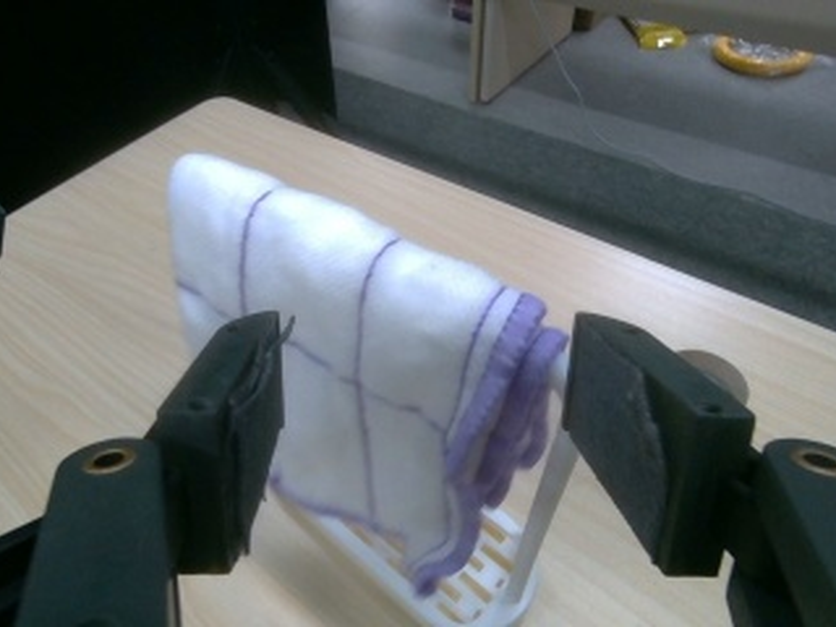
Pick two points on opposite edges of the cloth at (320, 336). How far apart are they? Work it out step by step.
Physical span ≈ 13.4 cm
Opposite edges: (174, 236), (514, 470)
Span in the image = √((514 − 174)² + (470 − 236)²) = 413 px
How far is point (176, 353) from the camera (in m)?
0.393
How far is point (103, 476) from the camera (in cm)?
6.2
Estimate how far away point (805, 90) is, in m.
1.605
